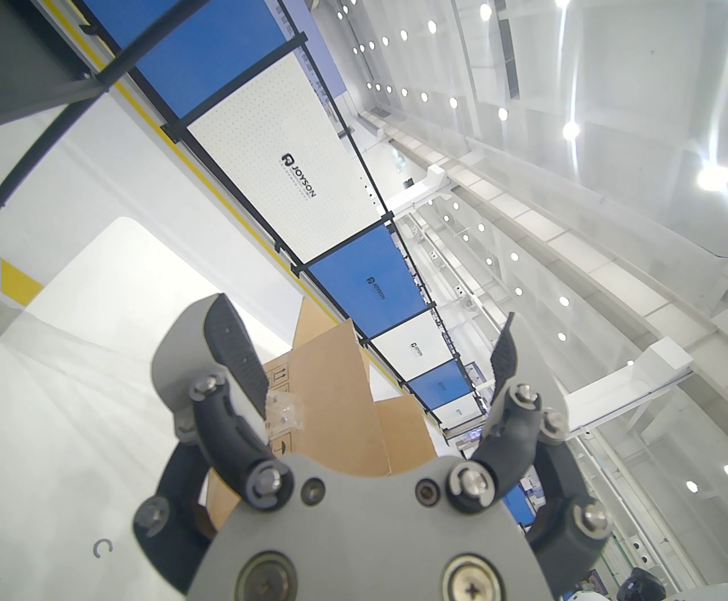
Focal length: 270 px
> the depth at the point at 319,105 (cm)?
199.8cm
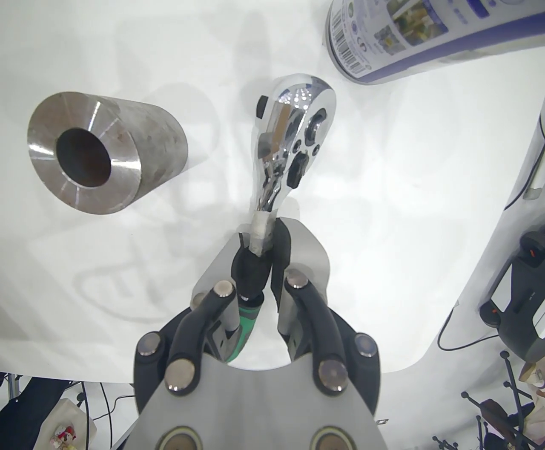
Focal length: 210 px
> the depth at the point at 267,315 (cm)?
16.8cm
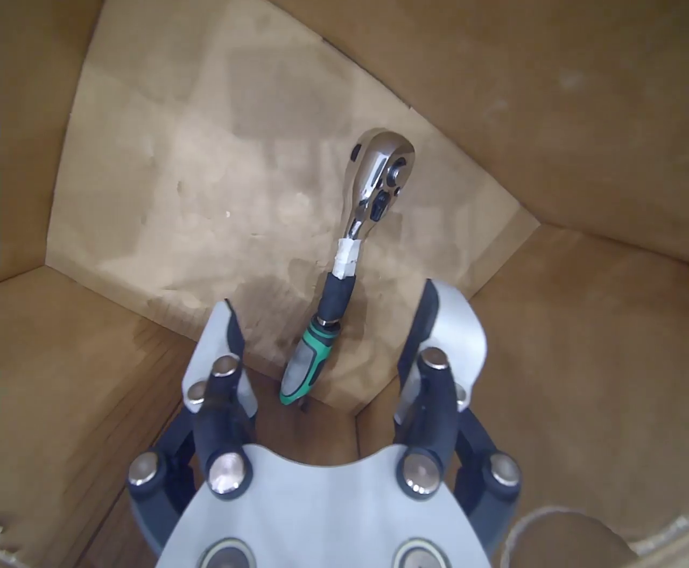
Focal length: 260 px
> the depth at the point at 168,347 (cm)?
19.9cm
